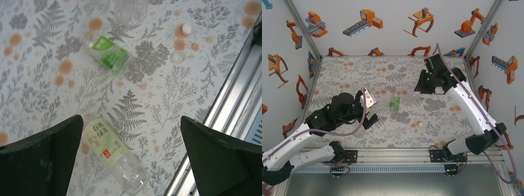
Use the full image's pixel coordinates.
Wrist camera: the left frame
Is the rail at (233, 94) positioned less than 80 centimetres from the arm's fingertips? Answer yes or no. Yes
